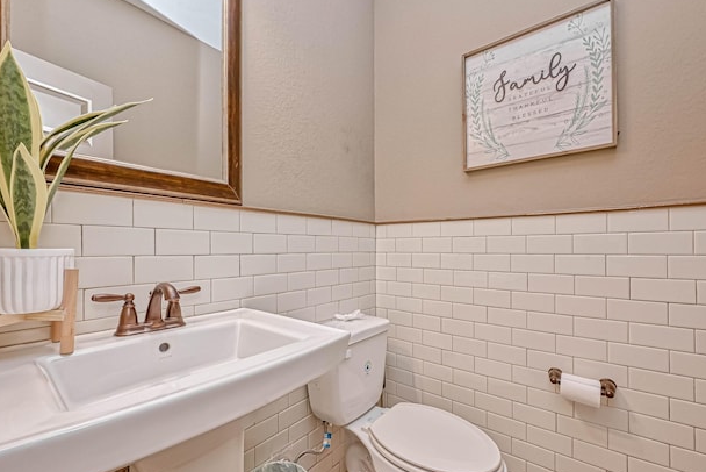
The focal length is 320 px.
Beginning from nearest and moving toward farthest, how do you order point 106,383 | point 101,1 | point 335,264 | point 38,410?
point 38,410 → point 106,383 → point 101,1 → point 335,264

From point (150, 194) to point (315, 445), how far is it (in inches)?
44.8

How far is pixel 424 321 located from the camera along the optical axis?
1.56 meters

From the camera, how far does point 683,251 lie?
39.2 inches

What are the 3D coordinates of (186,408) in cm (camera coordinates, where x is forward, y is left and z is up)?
(49, 25, -25)

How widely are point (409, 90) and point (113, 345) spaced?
5.15 ft

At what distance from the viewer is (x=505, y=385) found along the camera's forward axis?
4.32ft

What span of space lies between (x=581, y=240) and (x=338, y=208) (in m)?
0.97

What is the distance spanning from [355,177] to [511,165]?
0.71m

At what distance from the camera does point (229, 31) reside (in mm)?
1096

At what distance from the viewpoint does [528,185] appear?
4.22ft

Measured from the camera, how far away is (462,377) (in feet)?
4.70

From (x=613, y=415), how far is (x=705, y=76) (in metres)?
1.13

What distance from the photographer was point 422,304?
5.15 feet

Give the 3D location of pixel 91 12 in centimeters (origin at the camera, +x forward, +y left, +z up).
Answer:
(87, 70, 60)

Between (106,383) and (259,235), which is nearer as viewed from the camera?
(106,383)

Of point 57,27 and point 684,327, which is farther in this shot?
point 684,327

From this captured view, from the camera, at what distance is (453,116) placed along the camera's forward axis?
1479 millimetres

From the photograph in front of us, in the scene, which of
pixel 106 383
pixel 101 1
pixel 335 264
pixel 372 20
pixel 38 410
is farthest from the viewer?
pixel 372 20

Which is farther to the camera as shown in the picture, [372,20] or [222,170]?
[372,20]

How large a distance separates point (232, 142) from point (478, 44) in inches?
45.0

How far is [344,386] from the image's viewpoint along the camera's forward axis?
1243 millimetres

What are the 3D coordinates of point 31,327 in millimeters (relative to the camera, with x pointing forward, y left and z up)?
(741, 720, -204)
